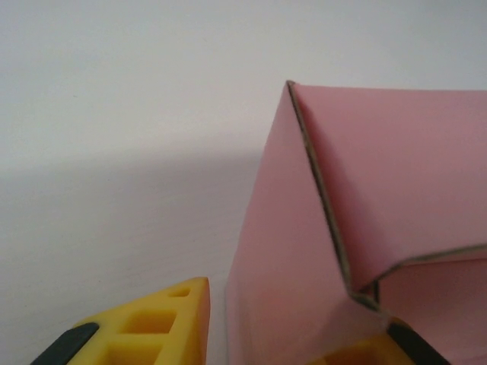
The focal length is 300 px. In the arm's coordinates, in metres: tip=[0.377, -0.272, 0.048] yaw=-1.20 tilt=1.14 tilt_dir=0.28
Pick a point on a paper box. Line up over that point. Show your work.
Paper box: pixel (364, 230)
Going straight down, the gripper lands at: (246, 293)
Error right in the image ≈ 0.012 m
Error up in the image ≈ -0.005 m (measured in the arm's xy plane; from this camera angle, the point appears above the landing spot)
Image right, in the arm's axes = (cos(yaw), sin(yaw)) = (cos(-1.20), sin(-1.20)) = (0.362, -0.932)
Image up, in the arm's axes = (-sin(yaw), cos(yaw)) = (0.932, 0.362)
Move = error right × image right + error up × image up = 0.012 × (0.362, -0.932) + (-0.005) × (0.932, 0.362) = (0.000, -0.013) m
Target = tip + move = (0.377, -0.272) + (0.000, -0.013) = (0.377, -0.285) m
Distance to move = √(0.000² + (-0.013)²) = 0.013 m
Lined up to begin with (within 0.02 m)? 0.013 < 0.02, so yes
